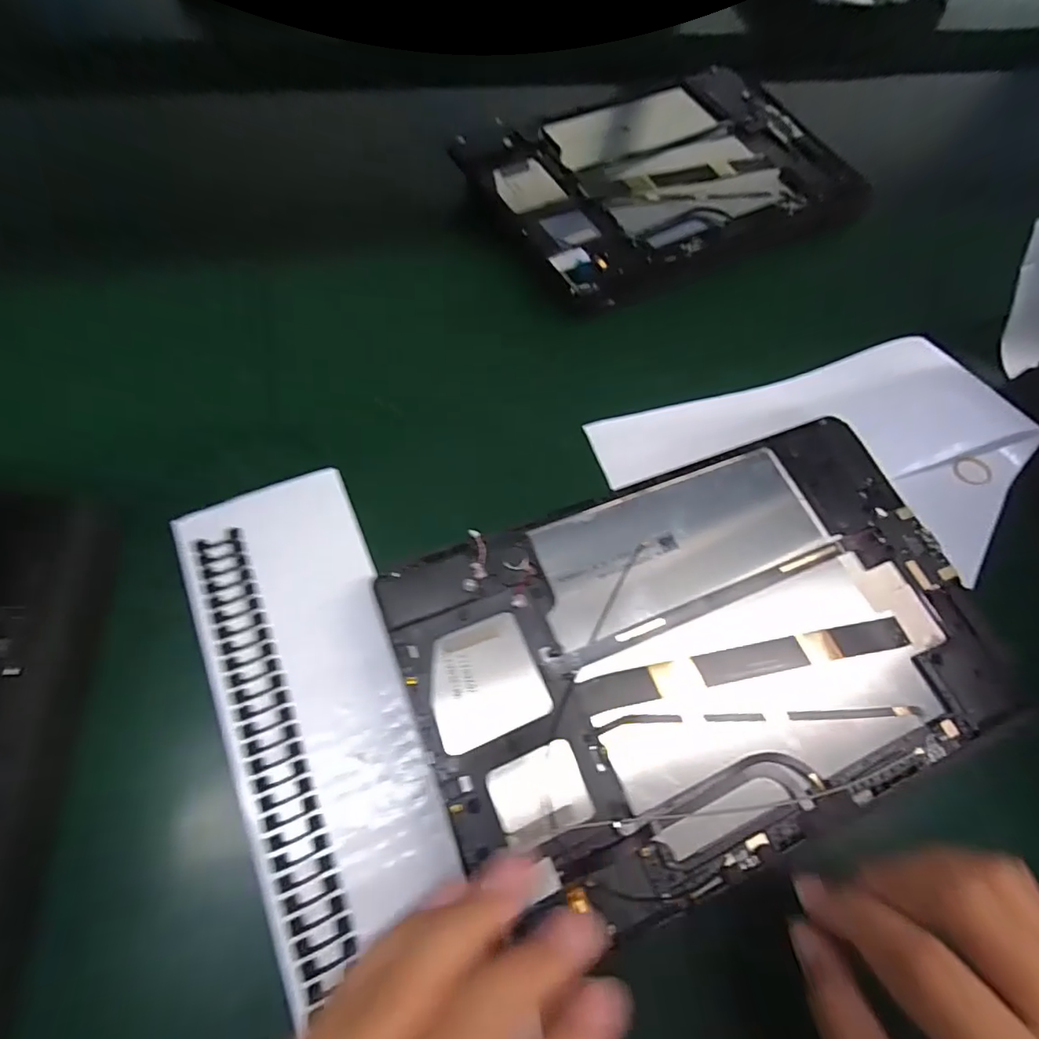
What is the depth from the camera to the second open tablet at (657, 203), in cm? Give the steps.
Edge pixels: (450, 145), (867, 195)
Real size parallel to the image plane: about 27.4 cm
Size in pixels = sqrt((867 - 450)^2 + (195 - 145)^2) = 420 px
Focal length: about 540 px
Depth = focal length * real size / size in pixels = 540 * 27.4 / 420 = 35.2 cm
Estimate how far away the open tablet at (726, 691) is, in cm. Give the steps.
Edge pixels: (435, 782), (972, 601)
Real size parallel to the image plane: about 23.1 cm
Size in pixels = sqrt((972 - 435)^2 + (782 - 601)^2) = 567 px
Depth = focal length * real size / size in pixels = 540 * 23.1 / 567 = 22.0 cm
